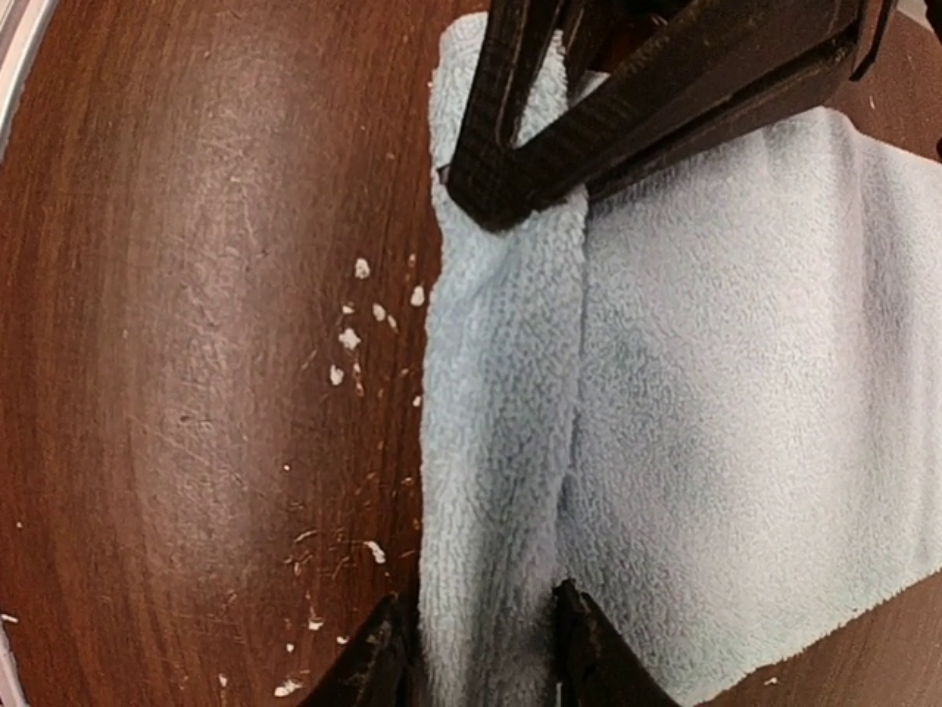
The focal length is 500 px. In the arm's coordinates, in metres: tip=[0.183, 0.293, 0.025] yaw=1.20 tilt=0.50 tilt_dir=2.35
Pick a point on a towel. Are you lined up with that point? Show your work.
Towel: pixel (682, 416)
Where the gripper would land: (486, 618)
Offset right in the picture ≈ 0.049 m
Offset up in the picture ≈ 0.039 m
Picture right, in the arm's axes = (cos(yaw), sin(yaw)) = (cos(1.20), sin(1.20)) = (0.362, 0.932)
Picture up, in the arm's axes = (-sin(yaw), cos(yaw)) = (-0.932, 0.362)
Move = offset right × picture right + offset up × picture up = 0.049 × (0.362, 0.932) + 0.039 × (-0.932, 0.362) = (-0.019, 0.060) m
New position = tip + move = (0.183, 0.293) + (-0.019, 0.060) = (0.164, 0.353) m
Distance to move = √((-0.019)² + 0.060²) = 0.063 m
Lined up (within 0.02 m)? 0.063 ≥ 0.02, so no
